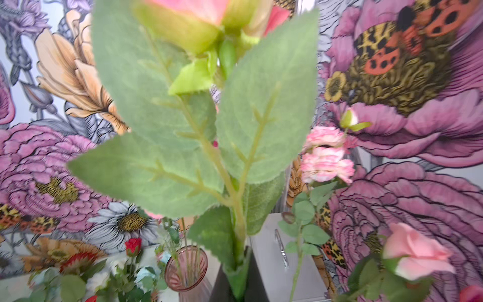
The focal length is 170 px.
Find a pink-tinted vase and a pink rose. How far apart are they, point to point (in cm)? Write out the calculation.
Pink-tinted vase: pixel (187, 281), depth ≈ 38.4 cm
Pink rose: pixel (423, 252), depth ≈ 18.3 cm
Gap across the image ≈ 35.8 cm
Depth gap = 38.4 - 18.3 = 20.1 cm
Straight-line distance = √(gap across the image² + depth gap²) = √(35.8² + 20.1²) = 41.1 cm
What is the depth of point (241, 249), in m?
0.074
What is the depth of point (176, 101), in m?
0.063
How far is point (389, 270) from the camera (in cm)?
21.2
